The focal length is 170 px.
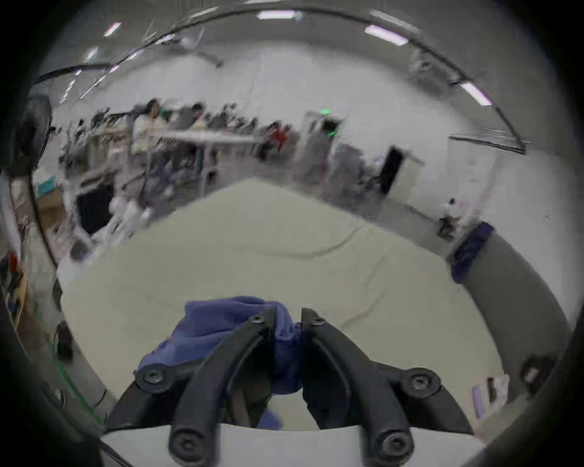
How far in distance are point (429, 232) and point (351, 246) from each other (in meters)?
5.57

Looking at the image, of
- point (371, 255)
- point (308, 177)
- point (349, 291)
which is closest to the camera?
point (349, 291)

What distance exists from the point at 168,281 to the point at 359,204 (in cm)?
402.3

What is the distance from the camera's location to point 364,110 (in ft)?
17.09

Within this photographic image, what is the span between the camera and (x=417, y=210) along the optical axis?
6.43 m

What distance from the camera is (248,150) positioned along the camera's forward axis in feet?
15.30

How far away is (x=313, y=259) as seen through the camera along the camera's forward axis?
0.68m

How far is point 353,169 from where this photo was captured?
2.71 m

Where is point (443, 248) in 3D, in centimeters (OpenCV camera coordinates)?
(408.3, 38.9, 350.7)

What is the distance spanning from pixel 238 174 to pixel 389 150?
19.555ft

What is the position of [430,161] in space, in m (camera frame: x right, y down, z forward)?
(5.805, -3.052, 5.305)

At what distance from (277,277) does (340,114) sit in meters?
7.18

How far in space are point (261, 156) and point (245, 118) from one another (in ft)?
11.77

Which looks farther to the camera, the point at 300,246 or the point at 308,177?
the point at 308,177

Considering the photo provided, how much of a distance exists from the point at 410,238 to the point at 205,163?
12.125 ft

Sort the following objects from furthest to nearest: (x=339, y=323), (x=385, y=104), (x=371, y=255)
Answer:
(x=385, y=104) → (x=371, y=255) → (x=339, y=323)

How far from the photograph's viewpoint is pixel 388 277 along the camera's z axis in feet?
2.38

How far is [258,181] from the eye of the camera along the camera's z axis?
135.7cm

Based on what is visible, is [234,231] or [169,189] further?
[169,189]

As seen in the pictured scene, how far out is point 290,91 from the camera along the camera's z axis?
5460 mm

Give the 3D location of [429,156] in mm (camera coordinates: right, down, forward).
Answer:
(5730, -3236, 5231)

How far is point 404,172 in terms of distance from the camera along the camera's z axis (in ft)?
19.35

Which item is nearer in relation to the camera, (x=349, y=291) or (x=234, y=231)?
(x=349, y=291)
